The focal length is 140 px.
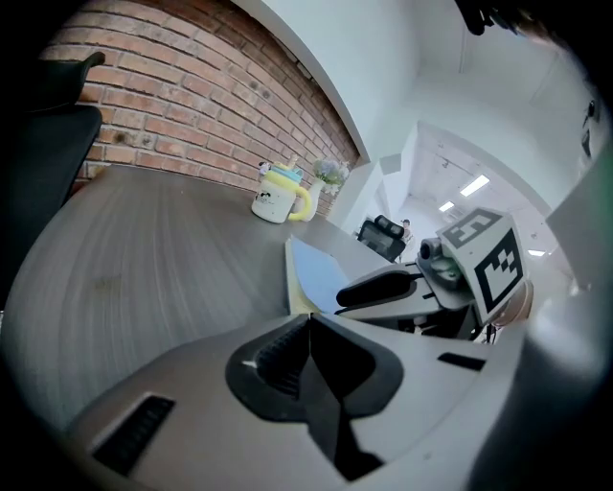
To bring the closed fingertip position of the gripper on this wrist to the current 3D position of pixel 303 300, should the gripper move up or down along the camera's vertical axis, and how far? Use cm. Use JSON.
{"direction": "down", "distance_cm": 2.5}

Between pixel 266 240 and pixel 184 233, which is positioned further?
pixel 266 240

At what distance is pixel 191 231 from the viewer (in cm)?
20.3

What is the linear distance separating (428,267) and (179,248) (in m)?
0.307

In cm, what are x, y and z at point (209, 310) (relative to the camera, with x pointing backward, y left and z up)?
(-12.0, 9.7, -6.4)

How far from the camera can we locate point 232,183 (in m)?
0.614

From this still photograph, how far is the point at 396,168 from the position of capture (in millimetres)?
1359

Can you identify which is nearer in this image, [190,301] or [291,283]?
[190,301]

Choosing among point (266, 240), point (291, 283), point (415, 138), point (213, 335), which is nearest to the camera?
point (213, 335)

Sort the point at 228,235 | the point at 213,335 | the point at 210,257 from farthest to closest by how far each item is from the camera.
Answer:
1. the point at 228,235
2. the point at 210,257
3. the point at 213,335

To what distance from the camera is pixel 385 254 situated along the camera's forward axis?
1.462m

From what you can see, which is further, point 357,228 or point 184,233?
point 357,228

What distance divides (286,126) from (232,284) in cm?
81.2

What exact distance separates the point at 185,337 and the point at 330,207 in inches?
59.28

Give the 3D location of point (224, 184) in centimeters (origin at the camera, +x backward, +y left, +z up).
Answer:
(-58.6, 38.4, 28.2)

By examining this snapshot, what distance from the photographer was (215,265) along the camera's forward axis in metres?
0.175

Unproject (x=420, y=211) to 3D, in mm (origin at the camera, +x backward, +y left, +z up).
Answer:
(-4263, -4010, 1201)

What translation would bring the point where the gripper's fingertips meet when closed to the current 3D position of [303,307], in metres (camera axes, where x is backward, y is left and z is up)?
(-0.075, 0.014, -0.030)

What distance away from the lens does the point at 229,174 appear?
576 mm

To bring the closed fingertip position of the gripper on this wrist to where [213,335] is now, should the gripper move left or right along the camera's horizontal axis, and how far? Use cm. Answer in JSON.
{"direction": "left", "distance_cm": 9.1}

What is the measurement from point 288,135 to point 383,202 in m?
2.871

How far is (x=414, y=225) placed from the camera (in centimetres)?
437.4

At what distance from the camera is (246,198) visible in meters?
0.563

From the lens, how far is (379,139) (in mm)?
1124

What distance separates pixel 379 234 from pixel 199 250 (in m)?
1.681

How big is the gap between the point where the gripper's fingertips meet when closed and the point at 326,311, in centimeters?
9.3

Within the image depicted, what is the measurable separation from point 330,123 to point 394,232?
49.92 inches
